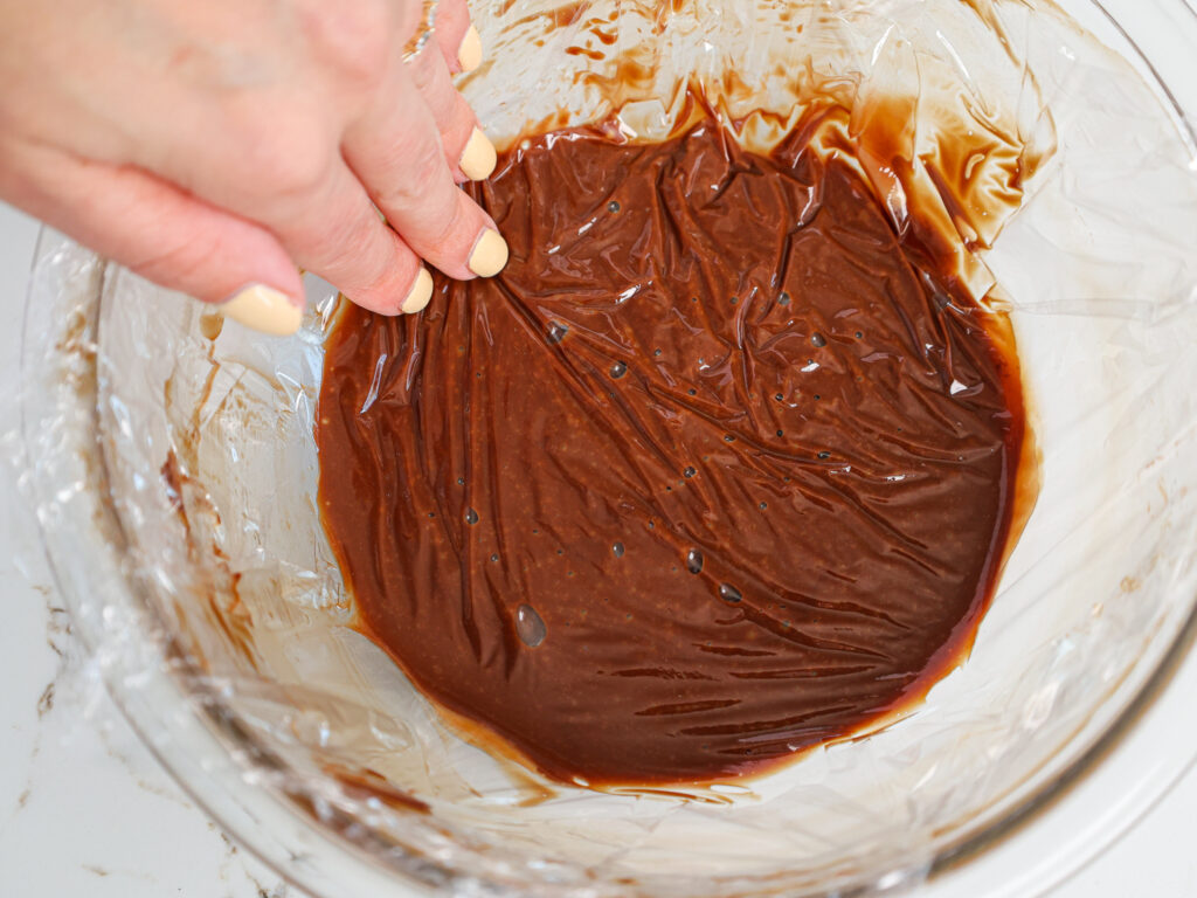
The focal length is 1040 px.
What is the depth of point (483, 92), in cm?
24.1
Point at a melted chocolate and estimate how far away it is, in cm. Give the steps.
Location: (677, 460)
Edges: (332, 541), (1016, 379)
Apparent size = √((1016 - 332)² + (541 - 379)²) = 703 px
Real size ≈ 15.0 cm
Depth = focal length · real size / apparent size = 1040 · 15.0 / 703 = 22.2 cm
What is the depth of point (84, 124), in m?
0.136
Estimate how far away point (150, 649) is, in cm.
16.7
